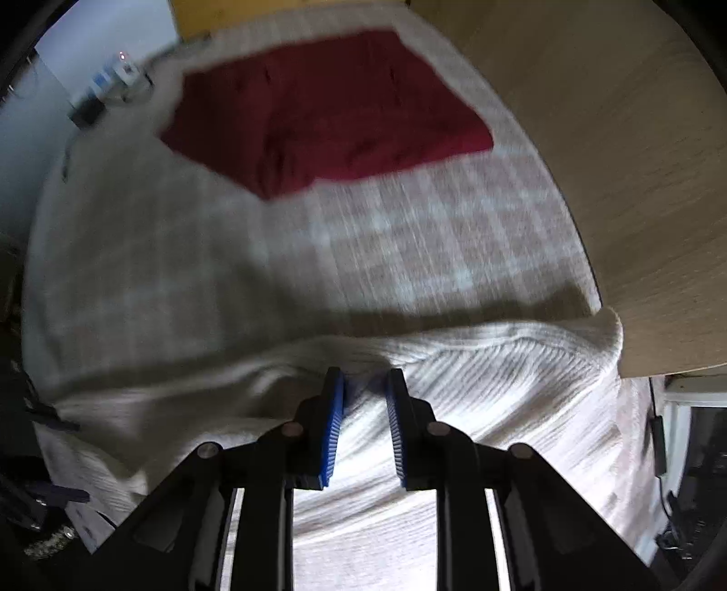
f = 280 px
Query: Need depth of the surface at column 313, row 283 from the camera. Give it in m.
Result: 0.137 m, roughly.
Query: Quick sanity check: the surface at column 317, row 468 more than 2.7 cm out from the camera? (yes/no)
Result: yes
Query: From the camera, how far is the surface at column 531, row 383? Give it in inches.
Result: 5.0 in from the camera.
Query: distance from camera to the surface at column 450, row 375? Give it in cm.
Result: That's 12.5 cm.
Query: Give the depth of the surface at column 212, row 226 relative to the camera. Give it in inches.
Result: The camera is 5.6 in from the surface at column 212, row 226.
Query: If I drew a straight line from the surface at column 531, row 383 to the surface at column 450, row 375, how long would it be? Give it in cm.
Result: The distance is about 5.0 cm.
